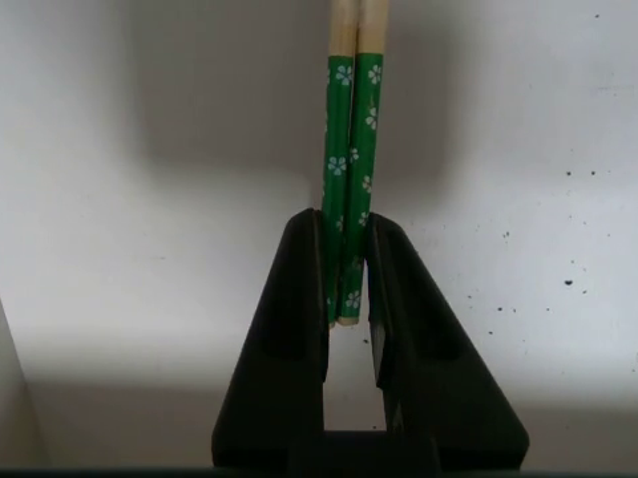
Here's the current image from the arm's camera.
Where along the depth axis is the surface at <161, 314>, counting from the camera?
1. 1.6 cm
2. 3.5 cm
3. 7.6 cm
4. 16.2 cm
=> 4. 16.2 cm
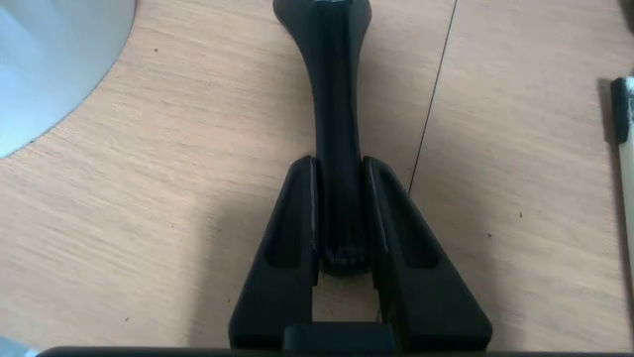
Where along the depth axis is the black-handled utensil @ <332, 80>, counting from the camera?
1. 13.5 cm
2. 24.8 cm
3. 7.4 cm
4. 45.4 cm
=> 1. 13.5 cm
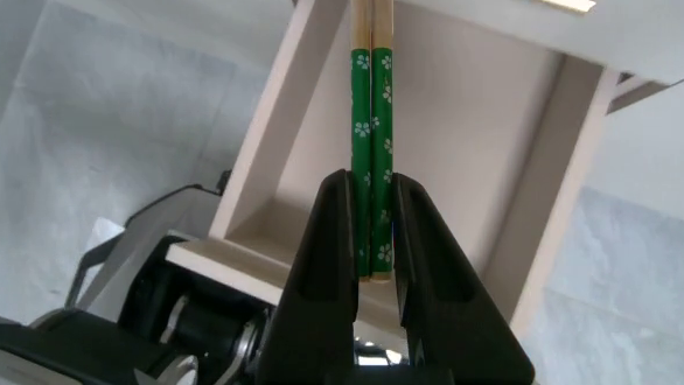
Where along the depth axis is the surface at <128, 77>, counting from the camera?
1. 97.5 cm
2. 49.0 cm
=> 1. 97.5 cm
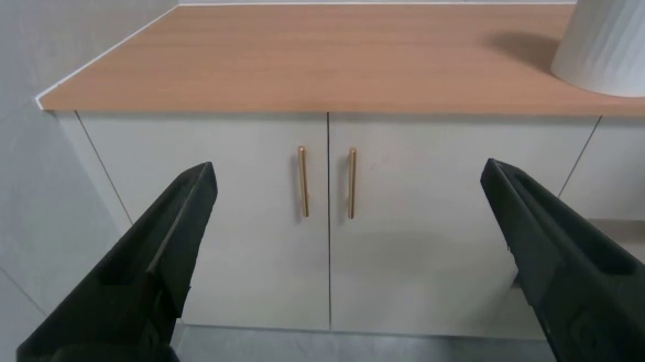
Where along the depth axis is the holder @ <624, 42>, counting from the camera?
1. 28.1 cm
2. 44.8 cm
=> 2. 44.8 cm
